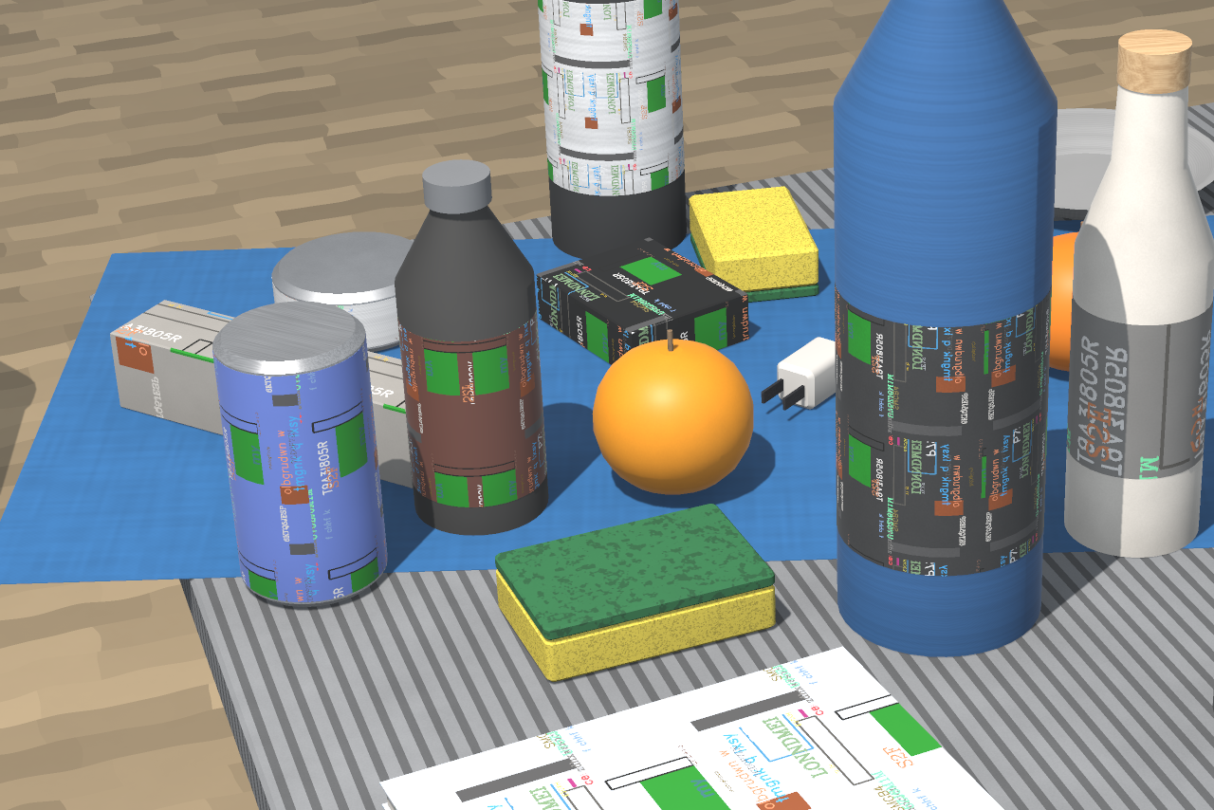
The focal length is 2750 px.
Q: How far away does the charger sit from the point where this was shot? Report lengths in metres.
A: 1.35m
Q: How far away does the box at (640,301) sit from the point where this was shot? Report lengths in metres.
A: 1.41m
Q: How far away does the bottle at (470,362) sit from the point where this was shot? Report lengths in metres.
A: 1.22m
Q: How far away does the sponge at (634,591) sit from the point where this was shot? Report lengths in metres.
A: 1.16m
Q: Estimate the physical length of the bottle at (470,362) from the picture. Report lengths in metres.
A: 0.17m
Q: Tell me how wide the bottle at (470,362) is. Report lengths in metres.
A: 0.06m
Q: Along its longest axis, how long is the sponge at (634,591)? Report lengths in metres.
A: 0.11m
